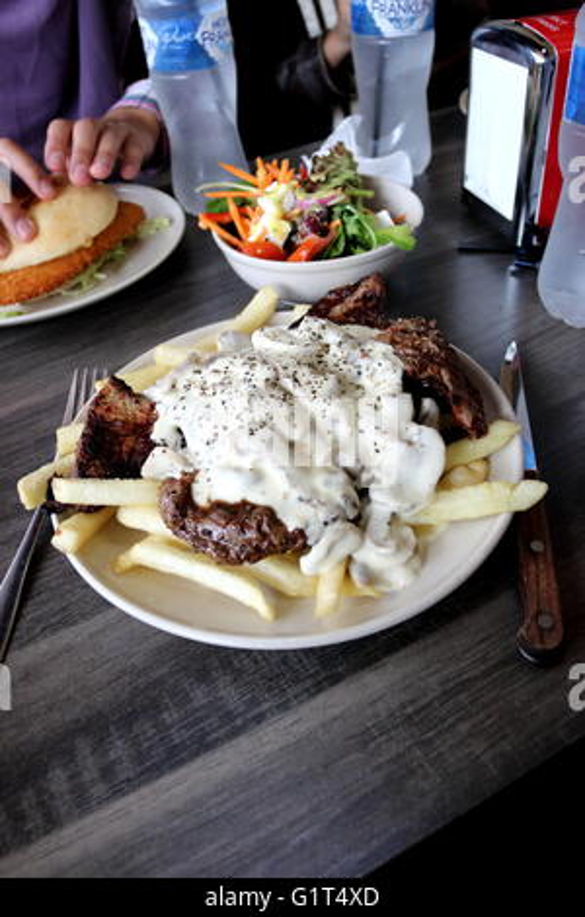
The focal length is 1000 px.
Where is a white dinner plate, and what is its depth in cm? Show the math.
Position in the image: (297, 613)
Endpoints: (110, 601), (507, 519)
Apparent size = √((507 - 110)² + (601 - 519)²) = 405 px
Real size ≈ 20.8 cm
Depth = focal length · real size / apparent size = 1000 · 20.8 / 405 = 51.4 cm
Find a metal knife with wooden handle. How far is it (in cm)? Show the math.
Position in the image: (531, 541)
Endpoints: (511, 342), (546, 662)
Apparent size = √((546 - 511)² + (662 - 342)²) = 322 px
Real size ≈ 16.9 cm
Depth = focal length · real size / apparent size = 1000 · 16.9 / 322 = 52.5 cm
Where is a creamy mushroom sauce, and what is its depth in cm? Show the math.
Position in the image: (307, 443)
Endpoints: (178, 369), (420, 506)
Apparent size = √((420 - 178)² + (506 - 369)²) = 278 px
Real size ≈ 14.9 cm
Depth = focal length · real size / apparent size = 1000 · 14.9 / 278 = 53.6 cm
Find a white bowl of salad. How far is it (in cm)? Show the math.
Position in the image: (311, 223)
Endpoints: (199, 223), (420, 223)
Apparent size = 420 - 199 = 221 px
Real size ≈ 16.8 cm
Depth = focal length · real size / apparent size = 1000 · 16.8 / 221 = 76.0 cm
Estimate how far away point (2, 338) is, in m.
0.80
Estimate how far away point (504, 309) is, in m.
0.77
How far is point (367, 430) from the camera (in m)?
0.54
